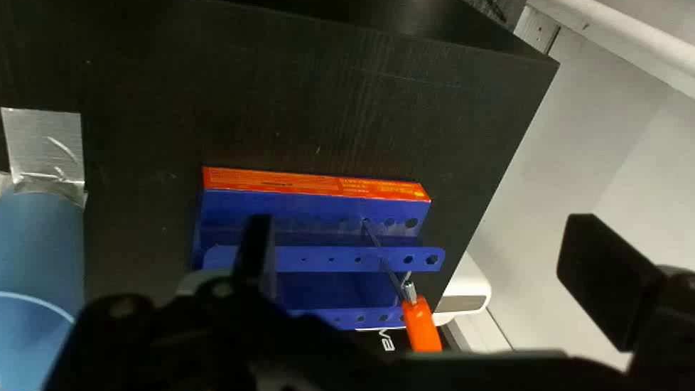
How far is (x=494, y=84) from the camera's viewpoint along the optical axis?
394mm

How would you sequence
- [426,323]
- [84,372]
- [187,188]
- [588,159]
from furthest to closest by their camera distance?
[588,159]
[187,188]
[426,323]
[84,372]

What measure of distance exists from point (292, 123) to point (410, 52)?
0.095 metres

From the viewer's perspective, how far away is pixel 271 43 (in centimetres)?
33.7

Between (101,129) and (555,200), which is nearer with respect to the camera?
(101,129)

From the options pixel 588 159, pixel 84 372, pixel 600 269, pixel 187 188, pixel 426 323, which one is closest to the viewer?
pixel 84 372

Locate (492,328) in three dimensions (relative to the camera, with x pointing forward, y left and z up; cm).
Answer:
(163.5, -45.2, -41.6)

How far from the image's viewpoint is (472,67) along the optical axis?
38.1 centimetres

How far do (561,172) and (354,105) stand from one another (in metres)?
1.293

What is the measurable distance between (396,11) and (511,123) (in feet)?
0.409

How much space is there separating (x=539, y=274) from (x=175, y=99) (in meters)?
1.430

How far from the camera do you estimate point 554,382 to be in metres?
0.088

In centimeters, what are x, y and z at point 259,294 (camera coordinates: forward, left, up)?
(11.0, 1.9, -2.1)

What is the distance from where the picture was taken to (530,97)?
40.9 centimetres

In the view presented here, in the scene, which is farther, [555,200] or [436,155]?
[555,200]

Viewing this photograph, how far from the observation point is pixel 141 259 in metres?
0.408

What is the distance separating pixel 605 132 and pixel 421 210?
3.828 feet

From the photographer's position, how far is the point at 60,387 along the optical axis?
0.080 m

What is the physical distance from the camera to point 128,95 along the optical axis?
0.335 m

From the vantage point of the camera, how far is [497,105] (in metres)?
0.405

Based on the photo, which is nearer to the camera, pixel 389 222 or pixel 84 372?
pixel 84 372

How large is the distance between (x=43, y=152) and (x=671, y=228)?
125.6cm

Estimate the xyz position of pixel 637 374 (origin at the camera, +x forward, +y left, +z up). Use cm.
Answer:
(8.0, -4.4, -2.7)
